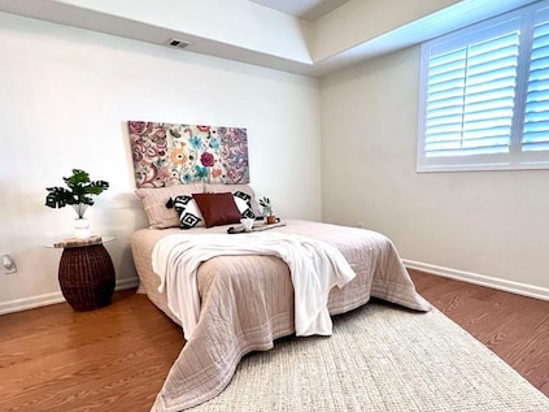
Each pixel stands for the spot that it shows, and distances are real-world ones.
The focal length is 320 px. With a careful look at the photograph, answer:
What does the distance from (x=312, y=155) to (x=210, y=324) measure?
10.2ft

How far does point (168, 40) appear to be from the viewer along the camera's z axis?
311cm

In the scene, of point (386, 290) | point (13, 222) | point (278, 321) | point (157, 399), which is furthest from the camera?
point (13, 222)

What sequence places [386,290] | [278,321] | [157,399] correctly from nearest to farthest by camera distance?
[157,399], [278,321], [386,290]

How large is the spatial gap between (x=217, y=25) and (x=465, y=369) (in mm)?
3188

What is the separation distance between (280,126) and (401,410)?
3302 millimetres

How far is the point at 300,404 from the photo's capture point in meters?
1.28

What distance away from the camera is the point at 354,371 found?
148 centimetres

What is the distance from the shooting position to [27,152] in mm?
2767

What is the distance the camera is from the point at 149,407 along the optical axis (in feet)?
4.53

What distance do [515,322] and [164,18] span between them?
3.41 metres

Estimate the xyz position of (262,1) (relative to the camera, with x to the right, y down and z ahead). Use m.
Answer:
(-0.07, -1.83, 3.25)

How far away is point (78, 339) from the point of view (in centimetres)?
209

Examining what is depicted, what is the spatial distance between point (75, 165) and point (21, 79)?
662 millimetres

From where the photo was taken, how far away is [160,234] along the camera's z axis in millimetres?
2586

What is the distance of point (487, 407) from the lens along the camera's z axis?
115 centimetres

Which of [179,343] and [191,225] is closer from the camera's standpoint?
[179,343]

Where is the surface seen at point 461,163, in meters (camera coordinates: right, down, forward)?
(1.70, -0.37, 2.78)

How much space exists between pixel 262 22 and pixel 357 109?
130 centimetres

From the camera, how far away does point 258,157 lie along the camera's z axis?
381cm

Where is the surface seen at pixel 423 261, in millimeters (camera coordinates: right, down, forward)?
(1551, 587, 3097)

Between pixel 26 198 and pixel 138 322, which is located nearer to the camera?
pixel 138 322
